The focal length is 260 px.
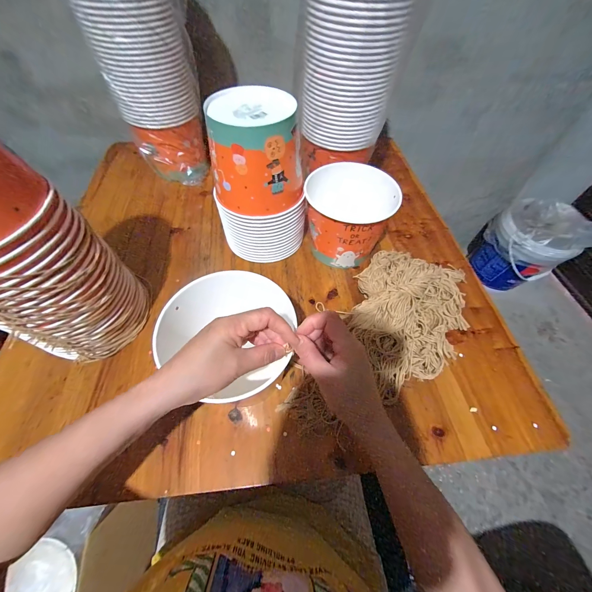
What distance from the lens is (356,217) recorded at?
0.422m

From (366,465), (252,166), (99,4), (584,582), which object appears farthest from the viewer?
(584,582)

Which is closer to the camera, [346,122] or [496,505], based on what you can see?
[346,122]

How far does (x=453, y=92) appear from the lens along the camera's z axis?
0.782 m

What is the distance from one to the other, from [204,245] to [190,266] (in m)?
0.063

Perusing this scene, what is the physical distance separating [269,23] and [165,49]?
290 mm

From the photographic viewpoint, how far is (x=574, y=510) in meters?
0.873

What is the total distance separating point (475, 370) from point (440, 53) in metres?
0.871

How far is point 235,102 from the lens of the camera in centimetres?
38.3

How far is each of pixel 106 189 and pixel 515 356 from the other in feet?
3.093

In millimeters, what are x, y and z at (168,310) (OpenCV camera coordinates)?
(-157, 18, 316)

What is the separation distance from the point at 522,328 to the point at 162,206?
1.612 meters

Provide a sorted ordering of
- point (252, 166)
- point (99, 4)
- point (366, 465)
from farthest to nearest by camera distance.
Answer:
1. point (99, 4)
2. point (252, 166)
3. point (366, 465)

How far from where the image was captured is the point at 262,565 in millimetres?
250

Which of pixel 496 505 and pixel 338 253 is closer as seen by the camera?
pixel 338 253

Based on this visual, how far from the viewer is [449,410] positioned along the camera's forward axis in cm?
38.1

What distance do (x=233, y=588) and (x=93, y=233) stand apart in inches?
16.58

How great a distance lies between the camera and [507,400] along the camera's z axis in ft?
1.277

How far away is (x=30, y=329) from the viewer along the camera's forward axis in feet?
1.050

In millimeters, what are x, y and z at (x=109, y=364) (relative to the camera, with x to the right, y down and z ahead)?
(-300, 110, 413)

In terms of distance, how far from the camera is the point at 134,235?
549 millimetres

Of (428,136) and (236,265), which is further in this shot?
(428,136)

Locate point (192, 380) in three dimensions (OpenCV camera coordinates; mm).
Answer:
(-89, 72, 221)
